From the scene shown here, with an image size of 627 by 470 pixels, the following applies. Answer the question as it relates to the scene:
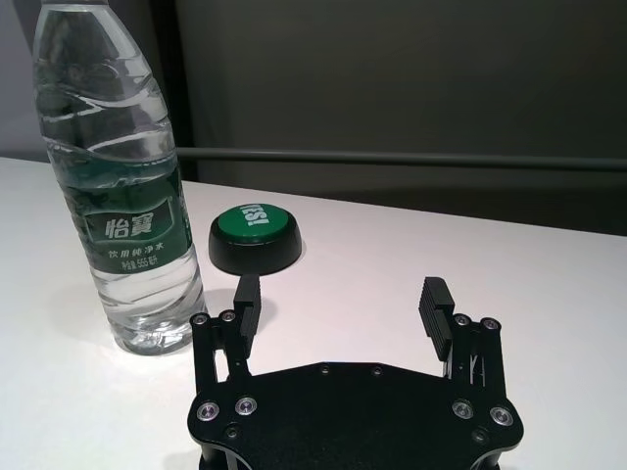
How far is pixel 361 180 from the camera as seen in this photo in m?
0.920

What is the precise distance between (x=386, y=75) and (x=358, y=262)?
1.898 feet

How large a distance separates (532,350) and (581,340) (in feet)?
0.129

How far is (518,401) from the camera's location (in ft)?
0.722

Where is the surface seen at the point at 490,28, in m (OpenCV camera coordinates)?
(0.328, -0.396, 0.719)

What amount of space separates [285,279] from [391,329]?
0.098 metres

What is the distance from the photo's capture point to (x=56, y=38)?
0.162 metres

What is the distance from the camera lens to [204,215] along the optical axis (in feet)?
1.372

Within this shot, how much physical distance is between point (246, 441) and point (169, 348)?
0.174 metres

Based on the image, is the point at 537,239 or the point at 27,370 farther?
the point at 537,239

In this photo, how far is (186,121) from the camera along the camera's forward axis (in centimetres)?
90.3

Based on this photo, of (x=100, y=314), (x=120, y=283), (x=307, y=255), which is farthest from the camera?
(x=307, y=255)

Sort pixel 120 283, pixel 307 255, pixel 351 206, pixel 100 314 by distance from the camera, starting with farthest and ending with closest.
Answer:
pixel 351 206 → pixel 307 255 → pixel 100 314 → pixel 120 283

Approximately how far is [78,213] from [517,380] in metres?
0.266

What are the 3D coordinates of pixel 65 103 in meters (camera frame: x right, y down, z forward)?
(-0.112, -0.061, 0.171)

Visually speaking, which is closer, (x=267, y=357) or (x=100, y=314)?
(x=267, y=357)

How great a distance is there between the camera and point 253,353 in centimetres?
25.0

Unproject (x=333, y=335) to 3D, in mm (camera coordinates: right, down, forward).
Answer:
(12, 66, 265)

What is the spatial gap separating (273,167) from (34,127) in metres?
0.488

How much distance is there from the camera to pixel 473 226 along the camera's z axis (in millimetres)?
399

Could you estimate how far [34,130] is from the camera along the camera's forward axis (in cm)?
55.7

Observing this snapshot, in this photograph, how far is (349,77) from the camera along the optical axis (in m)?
0.799

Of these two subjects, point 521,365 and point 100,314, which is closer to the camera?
point 521,365
